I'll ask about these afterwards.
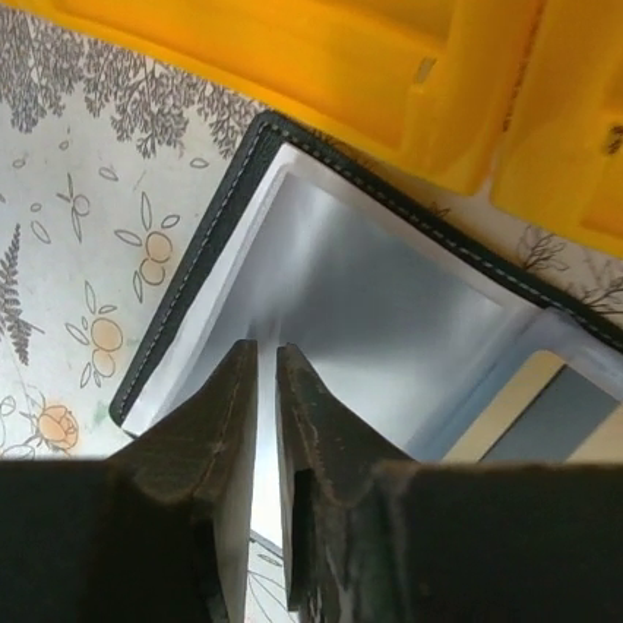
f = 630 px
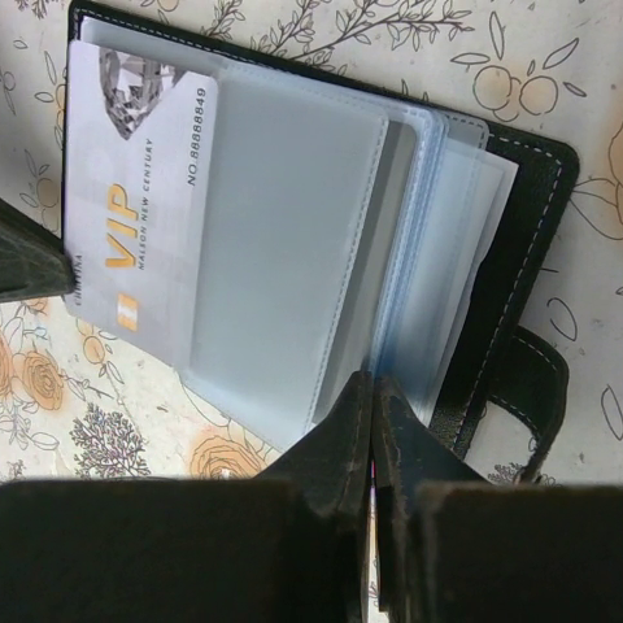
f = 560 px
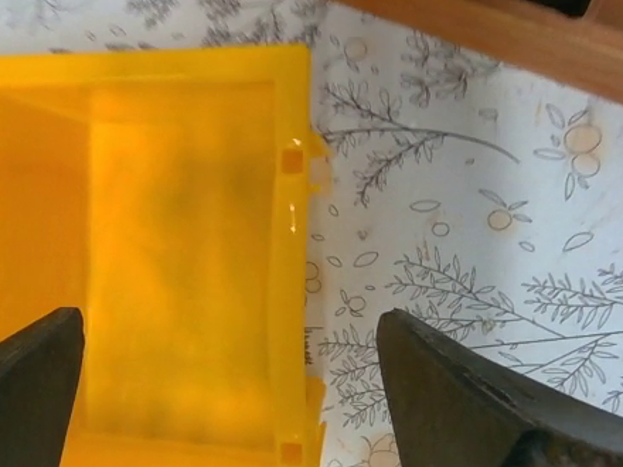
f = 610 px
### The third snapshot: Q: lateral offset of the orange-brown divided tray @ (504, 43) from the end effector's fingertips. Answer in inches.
right 3.8 inches

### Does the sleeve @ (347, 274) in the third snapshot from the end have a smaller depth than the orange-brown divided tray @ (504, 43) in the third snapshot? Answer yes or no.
yes

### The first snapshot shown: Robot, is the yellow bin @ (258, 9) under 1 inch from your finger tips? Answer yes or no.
no

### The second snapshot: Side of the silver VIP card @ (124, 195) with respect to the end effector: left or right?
left

